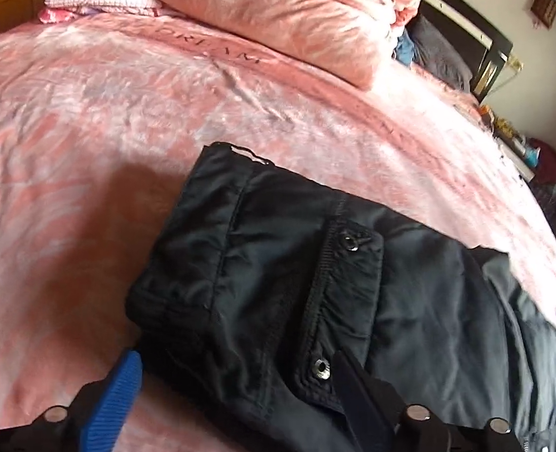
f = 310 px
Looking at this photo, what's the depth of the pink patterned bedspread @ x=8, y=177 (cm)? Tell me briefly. Roughly 17 centimetres.
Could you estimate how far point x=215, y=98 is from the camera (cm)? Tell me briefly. Estimated at 35 centimetres.
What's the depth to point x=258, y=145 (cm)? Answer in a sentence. The camera is 31 centimetres from point x=258, y=145.
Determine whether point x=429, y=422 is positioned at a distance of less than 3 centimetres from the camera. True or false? false
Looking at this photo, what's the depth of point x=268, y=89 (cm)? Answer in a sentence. It's about 42 centimetres away.
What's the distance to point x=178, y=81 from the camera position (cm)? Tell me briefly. Estimated at 35 centimetres.
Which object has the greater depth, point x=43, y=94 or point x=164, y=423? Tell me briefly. Probably point x=43, y=94.
